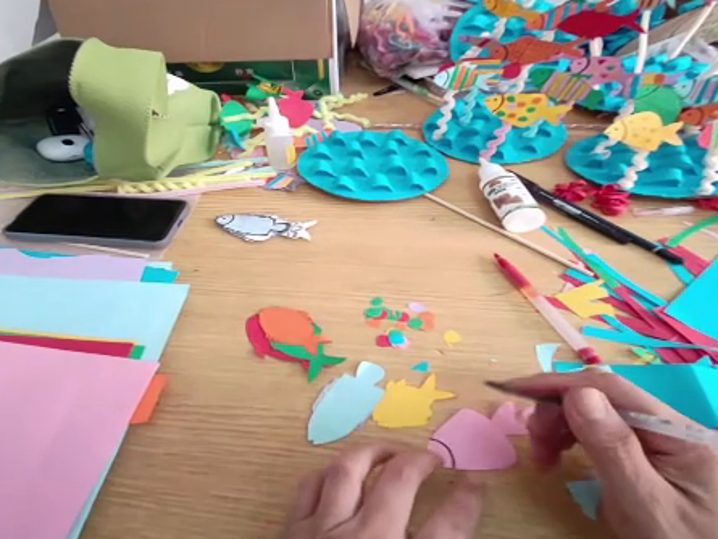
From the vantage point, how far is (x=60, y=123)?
0.518 metres

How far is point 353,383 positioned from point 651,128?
1.202 feet

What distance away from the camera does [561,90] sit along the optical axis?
476mm

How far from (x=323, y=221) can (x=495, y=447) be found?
0.258 m

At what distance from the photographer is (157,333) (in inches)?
14.10

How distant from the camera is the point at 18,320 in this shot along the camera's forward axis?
1.192ft

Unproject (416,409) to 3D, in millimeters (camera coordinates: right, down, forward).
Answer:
(33, 113, 334)

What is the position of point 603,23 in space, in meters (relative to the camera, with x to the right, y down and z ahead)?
(0.231, -0.314, 0.495)

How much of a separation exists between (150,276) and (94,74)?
8.04 inches

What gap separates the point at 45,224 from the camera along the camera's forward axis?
0.458 m

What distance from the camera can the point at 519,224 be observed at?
43.8 centimetres

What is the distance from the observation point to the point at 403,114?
595mm

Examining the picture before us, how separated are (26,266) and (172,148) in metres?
0.187

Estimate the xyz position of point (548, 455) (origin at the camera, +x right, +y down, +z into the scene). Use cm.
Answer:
(9.4, 12.6, 29.2)

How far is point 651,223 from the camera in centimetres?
45.6

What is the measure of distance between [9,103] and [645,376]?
627 mm

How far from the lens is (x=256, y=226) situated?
44.9 cm
